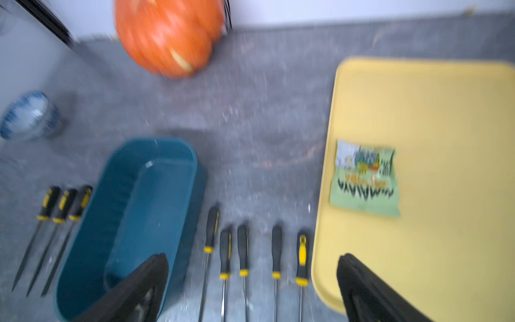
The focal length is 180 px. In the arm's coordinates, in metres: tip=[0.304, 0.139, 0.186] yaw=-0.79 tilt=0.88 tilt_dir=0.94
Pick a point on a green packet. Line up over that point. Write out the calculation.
Green packet: pixel (365, 181)
Where the gripper would land: (277, 249)
Gap right in the image ≈ 0.134 m
Gap up in the image ≈ 0.088 m
Image right, in the arm's axes = (cos(yaw), sin(yaw)) = (cos(-0.79), sin(-0.79)) = (0.704, -0.710)
Image up, in the arm's axes = (-sin(yaw), cos(yaw)) = (0.710, 0.704)
Move = gap right × image right + gap up × image up = 0.134 × (0.704, -0.710) + 0.088 × (0.710, 0.704) = (0.157, -0.033) m
Goal = tip + move = (0.304, 0.139) + (0.157, -0.033) = (0.461, 0.106) m
Length of the move = √(0.157² + (-0.033)²) = 0.160 m
Lined up to begin with (within 0.02 m)? 0.160 ≥ 0.02, so no
